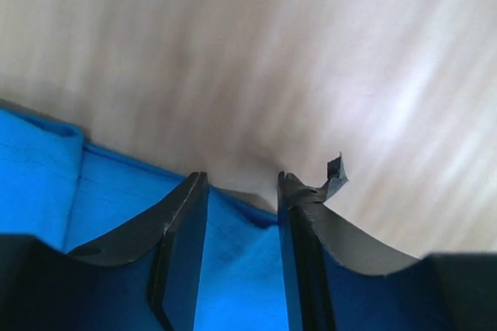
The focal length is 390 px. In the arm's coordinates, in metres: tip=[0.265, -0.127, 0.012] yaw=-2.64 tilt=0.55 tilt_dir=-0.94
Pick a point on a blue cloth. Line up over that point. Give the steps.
Blue cloth: at (9, 188)
Where the gripper would land: (242, 181)
Error right in the image ≈ -0.092 m
Error up in the image ≈ -0.003 m
Image right, in the arm's axes = (cos(yaw), sin(yaw)) = (cos(-2.64), sin(-2.64)) = (-0.877, -0.481)
Image up, in the arm's axes = (-sin(yaw), cos(yaw)) = (0.481, -0.877)
Move = error right · image right + error up · image up = -0.092 · (-0.877, -0.481) + (-0.003) · (0.481, -0.877) = (0.079, 0.047) m
New position = tip + move = (0.265, -0.127) + (0.079, 0.047) = (0.344, -0.080) m
Length of the move = √(0.079² + 0.047²) = 0.092 m
Lined up before the move (within 0.02 m)? 0.092 ≥ 0.02, so no
